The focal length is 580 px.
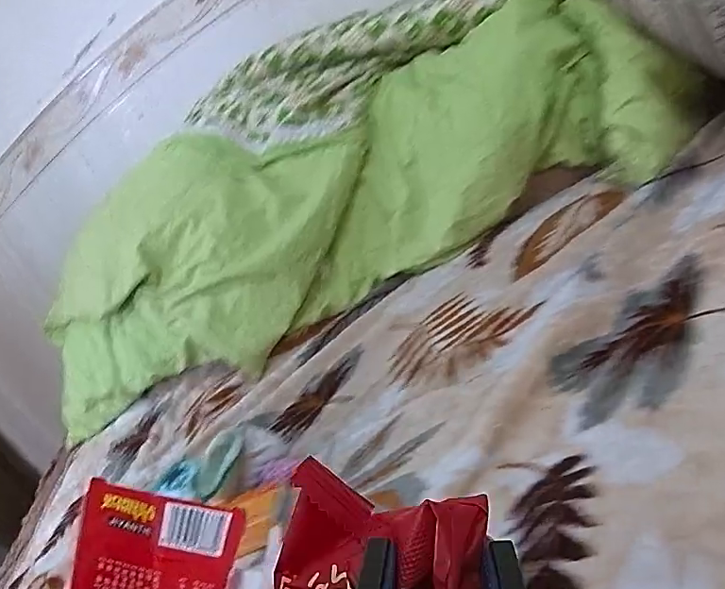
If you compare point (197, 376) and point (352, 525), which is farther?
point (197, 376)

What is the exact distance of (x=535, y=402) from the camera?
0.391 metres

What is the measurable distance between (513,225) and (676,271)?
0.297 m

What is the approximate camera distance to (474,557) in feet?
0.367

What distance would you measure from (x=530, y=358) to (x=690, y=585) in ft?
0.760

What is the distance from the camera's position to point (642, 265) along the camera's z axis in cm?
45.8

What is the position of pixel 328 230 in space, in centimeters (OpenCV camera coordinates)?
(-4.5, -8.3, 75.0)

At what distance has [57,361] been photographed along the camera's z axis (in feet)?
4.102

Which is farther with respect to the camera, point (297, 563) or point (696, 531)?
point (696, 531)

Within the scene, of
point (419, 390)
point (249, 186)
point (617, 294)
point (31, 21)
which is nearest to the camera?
point (617, 294)

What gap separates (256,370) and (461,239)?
1.006 ft

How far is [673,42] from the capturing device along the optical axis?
1.938ft

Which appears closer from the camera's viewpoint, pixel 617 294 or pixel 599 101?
pixel 617 294

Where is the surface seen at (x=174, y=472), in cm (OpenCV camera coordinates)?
(-20.1, 17.8, 56.7)

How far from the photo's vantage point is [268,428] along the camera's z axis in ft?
1.944

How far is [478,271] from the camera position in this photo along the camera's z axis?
63.9 cm

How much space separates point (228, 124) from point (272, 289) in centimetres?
29.6

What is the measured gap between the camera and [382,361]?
0.583 metres

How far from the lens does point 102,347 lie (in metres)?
0.852

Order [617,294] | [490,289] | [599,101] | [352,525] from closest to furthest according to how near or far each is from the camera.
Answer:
1. [352,525]
2. [617,294]
3. [490,289]
4. [599,101]

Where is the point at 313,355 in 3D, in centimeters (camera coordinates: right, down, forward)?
(-5.7, 7.1, 68.0)

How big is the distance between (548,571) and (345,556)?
0.175 meters

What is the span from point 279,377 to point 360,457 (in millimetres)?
246
